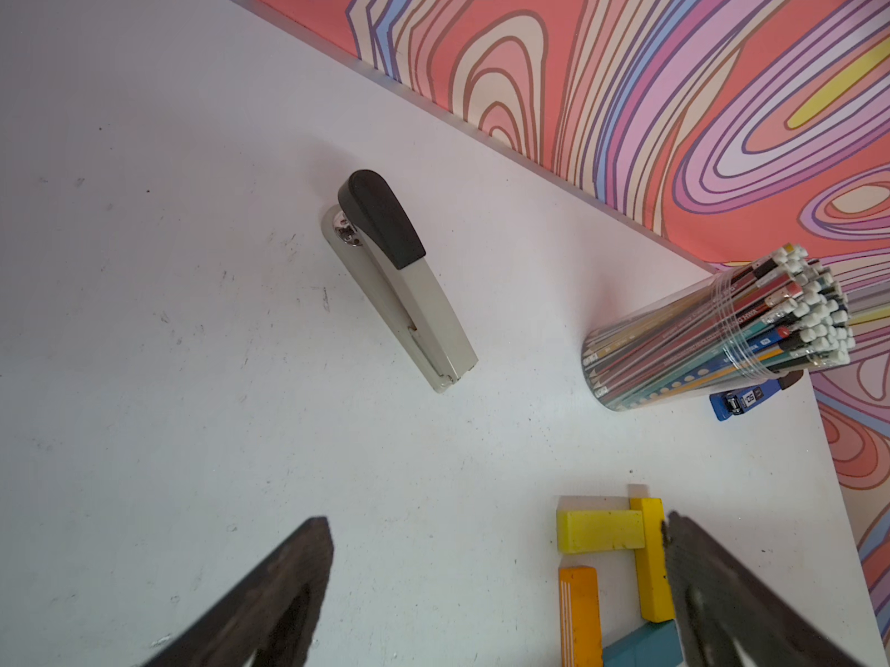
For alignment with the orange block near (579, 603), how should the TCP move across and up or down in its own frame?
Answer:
The alignment correction needed for the orange block near (579, 603) in gripper coordinates is 2.5 inches to the right and 8.1 inches down.
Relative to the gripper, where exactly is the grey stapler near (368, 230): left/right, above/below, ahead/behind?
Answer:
Go 3.2 inches to the left, 1.3 inches up and 6.9 inches forward.
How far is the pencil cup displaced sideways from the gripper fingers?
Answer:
That's 5.6 inches to the right.
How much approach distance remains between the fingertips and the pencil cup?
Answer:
Still 7.5 inches.
